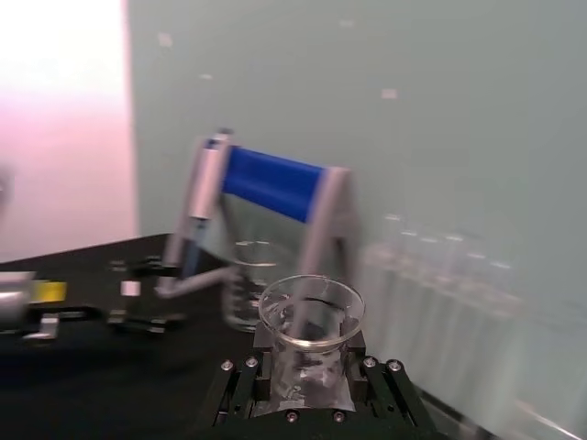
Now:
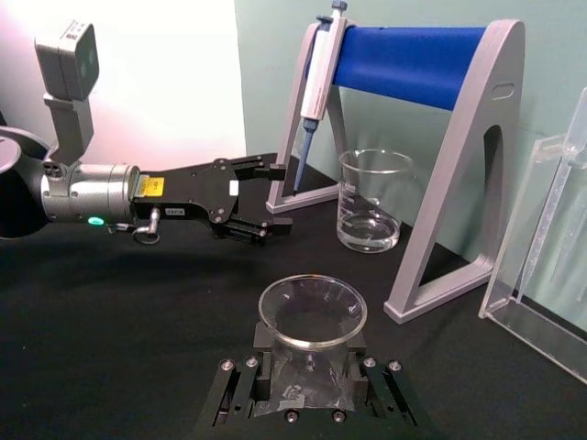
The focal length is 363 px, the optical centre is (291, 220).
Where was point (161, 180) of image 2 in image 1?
[60, 285]
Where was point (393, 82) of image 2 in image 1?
[268, 197]
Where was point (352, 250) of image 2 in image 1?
[240, 331]
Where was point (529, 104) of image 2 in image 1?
[365, 215]
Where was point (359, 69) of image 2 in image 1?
[242, 182]
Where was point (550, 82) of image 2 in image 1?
[376, 203]
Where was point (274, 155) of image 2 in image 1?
[167, 237]
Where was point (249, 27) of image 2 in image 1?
[144, 117]
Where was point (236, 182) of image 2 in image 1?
[133, 283]
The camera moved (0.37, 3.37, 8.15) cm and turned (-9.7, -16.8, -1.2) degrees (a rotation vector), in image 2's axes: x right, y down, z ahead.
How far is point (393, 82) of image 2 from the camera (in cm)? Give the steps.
In image 1: (268, 197)
Lens distortion: small
Corrected for the turn = (268, 197) rotated by (9.7, 16.8, 1.2) degrees = (378, 133)
Parallax in y = 133 - 82 = 51 px
Pixels from centre = 133 - 220 = -87 px
Depth = (focal length * move down - pixels from centre * move ahead) / parallax = (363 * 3.37 - (-87) * 8.15) / 51 = (1223.31 - (-709.05)) / 51 = 1932.36 / 51 = 37.9 cm
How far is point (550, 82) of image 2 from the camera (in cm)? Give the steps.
In image 1: (376, 203)
Lens distortion: small
Corrected for the turn = (376, 203) rotated by (9.7, 16.8, 1.2) degrees = (506, 137)
Parallax in y = 137 - 82 = 55 px
Pixels from centre = 137 - 220 = -83 px
Depth = (focal length * move down - pixels from centre * move ahead) / parallax = (363 * 3.37 - (-83) * 8.15) / 55 = (1223.31 - (-676.45)) / 55 = 1899.76 / 55 = 34.5 cm
